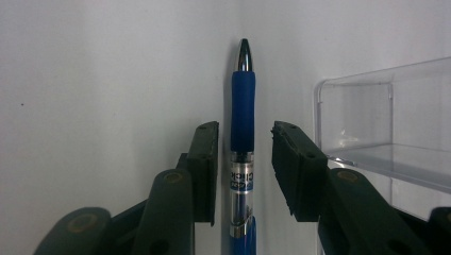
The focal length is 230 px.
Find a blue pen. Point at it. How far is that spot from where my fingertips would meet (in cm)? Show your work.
Where the fingertips would meet: pixel (243, 140), depth ≈ 11.2 cm
Blue pen: pixel (243, 232), depth ≈ 11.3 cm
Ahead = object depth − fingertip depth = 11.3 − 11.2 = 0.1 cm
Right of the fingertips ≈ 0.0 cm
Down from the fingertips ≈ 4.5 cm
Distance = √(ahead² + right² + down²) = √(0.1² + 0.0² + 4.5²) = 4.5 cm
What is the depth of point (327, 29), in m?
0.132
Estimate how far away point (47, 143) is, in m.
0.097
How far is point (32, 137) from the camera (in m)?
0.095
